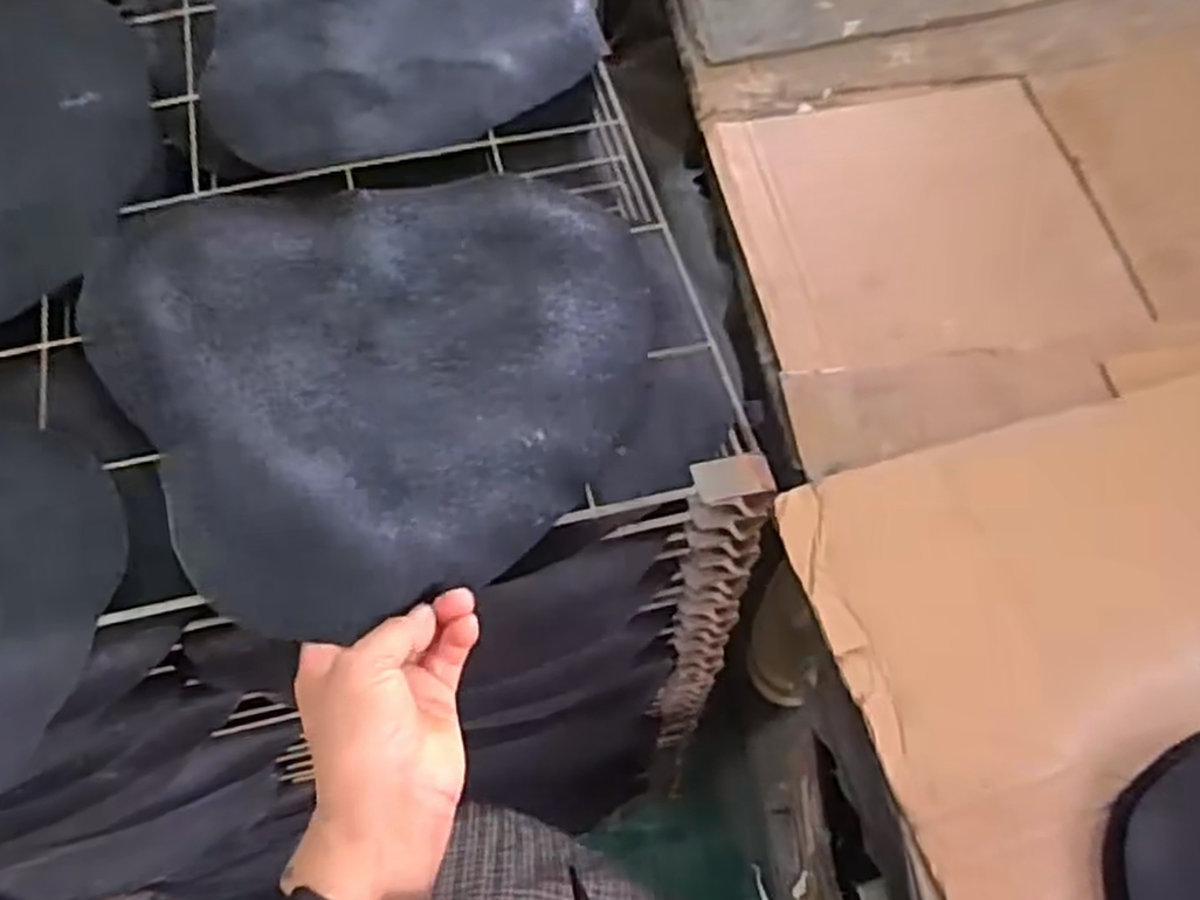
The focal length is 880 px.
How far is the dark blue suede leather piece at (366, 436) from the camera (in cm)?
51.7
